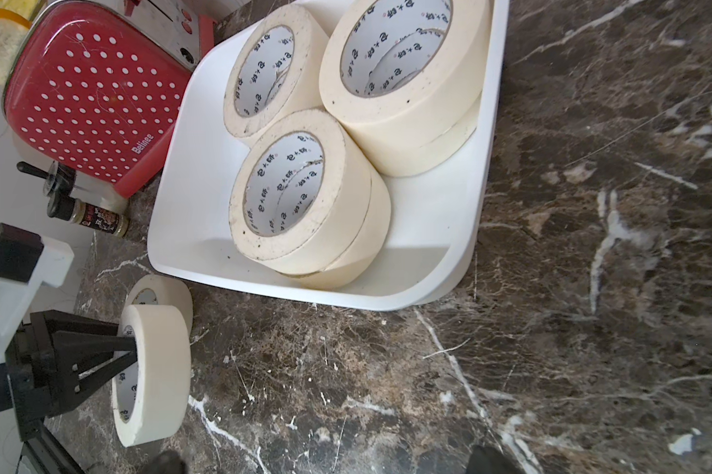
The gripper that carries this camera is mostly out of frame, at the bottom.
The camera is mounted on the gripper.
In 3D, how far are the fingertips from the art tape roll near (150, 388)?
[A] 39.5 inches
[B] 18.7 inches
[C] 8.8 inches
C

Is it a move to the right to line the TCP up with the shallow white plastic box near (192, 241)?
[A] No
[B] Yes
A

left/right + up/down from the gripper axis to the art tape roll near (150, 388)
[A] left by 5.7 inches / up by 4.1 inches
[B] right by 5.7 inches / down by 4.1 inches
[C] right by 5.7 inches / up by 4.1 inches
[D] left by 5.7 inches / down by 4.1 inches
D

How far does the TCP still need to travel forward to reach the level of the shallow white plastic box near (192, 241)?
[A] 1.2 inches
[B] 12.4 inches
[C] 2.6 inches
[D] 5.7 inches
B

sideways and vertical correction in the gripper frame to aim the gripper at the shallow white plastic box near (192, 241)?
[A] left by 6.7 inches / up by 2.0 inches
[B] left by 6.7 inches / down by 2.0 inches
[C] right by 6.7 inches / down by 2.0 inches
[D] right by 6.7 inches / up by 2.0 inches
B

